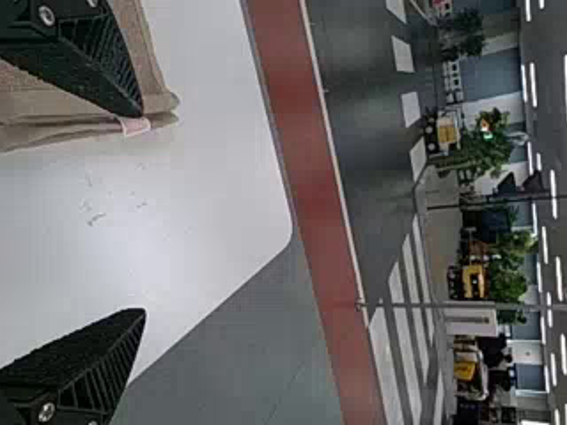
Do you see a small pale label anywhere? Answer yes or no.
yes
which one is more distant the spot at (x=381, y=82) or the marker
not found
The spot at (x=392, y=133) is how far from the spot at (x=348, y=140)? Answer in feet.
7.1 ft
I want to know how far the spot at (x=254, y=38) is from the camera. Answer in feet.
7.2 ft
